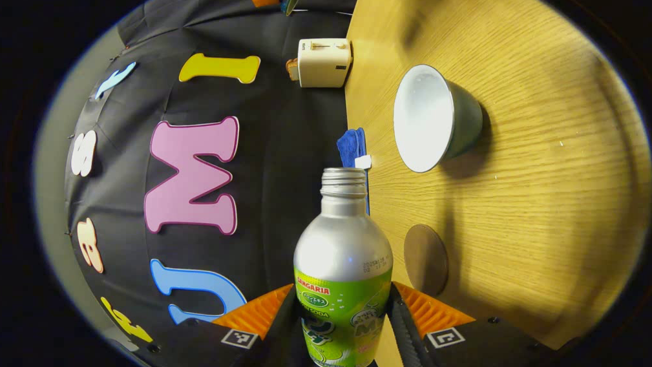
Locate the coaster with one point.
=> 426,259
